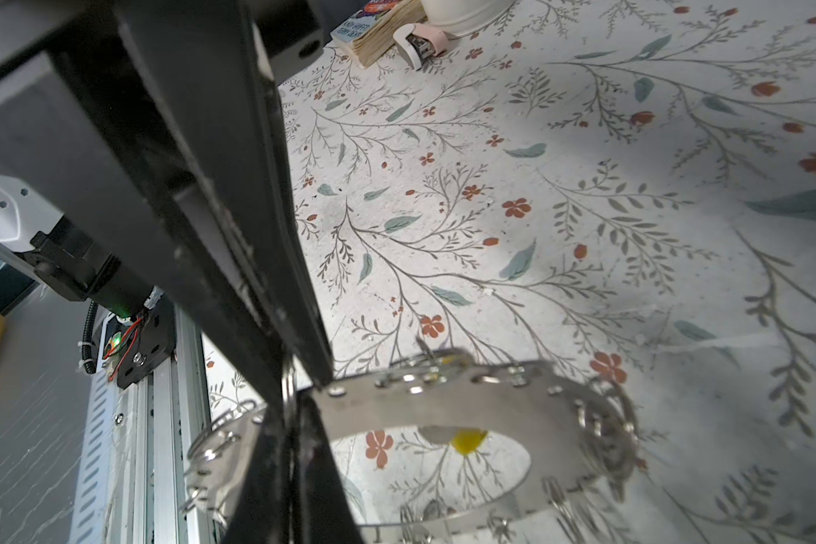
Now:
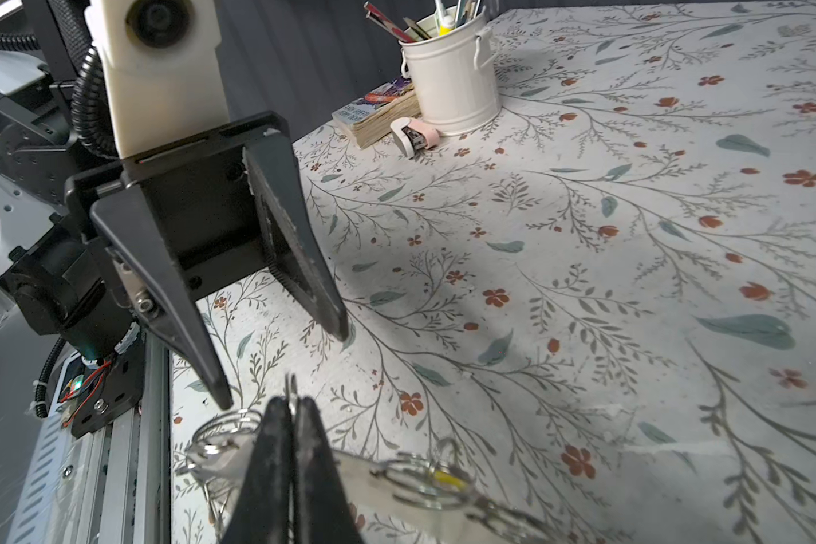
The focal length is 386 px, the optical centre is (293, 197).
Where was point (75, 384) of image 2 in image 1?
[115, 341]
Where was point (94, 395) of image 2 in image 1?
[132, 349]
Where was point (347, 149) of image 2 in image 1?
[350, 71]
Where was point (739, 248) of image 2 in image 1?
[800, 115]
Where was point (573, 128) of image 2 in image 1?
[601, 4]
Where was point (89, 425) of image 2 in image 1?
[132, 376]
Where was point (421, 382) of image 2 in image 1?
[441, 304]
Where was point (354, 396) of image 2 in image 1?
[374, 325]
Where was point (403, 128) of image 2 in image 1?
[408, 37]
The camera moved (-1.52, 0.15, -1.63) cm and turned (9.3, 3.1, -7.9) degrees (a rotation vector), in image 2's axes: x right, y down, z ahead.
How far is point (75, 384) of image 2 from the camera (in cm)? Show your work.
Same point in image 1: (115, 341)
Lens distortion: small, but non-square pixels can throw off triangulation
Depth by eye ~ 41.1 cm
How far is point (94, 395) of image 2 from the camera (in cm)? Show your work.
Same point in image 1: (132, 349)
Lens distortion: small, but non-square pixels can throw off triangulation
Depth by eye ~ 38.3 cm
